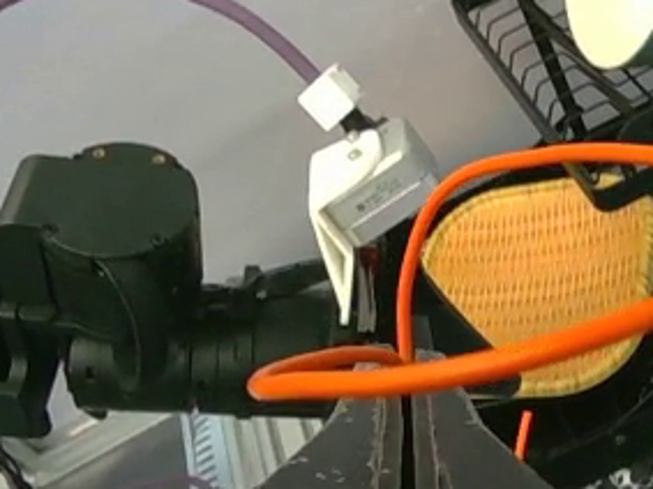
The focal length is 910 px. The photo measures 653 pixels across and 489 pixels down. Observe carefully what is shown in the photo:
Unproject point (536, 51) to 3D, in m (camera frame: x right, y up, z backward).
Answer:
(0.167, 0.153, -0.708)

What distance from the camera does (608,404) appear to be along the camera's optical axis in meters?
0.62

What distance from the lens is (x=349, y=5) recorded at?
687mm

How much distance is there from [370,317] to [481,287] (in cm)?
37.3

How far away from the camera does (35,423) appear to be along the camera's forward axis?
378 millimetres

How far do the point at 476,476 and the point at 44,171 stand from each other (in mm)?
273

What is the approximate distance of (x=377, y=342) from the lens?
359mm

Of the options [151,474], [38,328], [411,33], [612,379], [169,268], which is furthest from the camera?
[151,474]

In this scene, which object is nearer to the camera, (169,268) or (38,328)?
(169,268)

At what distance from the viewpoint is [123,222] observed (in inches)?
12.63

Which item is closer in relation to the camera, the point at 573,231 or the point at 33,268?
the point at 33,268

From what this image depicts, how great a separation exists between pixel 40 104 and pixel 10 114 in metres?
0.02

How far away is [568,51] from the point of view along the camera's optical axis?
0.61 metres

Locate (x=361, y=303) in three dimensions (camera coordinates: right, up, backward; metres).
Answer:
(0.014, -0.023, -0.353)

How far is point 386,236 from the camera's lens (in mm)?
378

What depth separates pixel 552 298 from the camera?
66.6 cm

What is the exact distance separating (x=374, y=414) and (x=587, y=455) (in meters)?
0.50
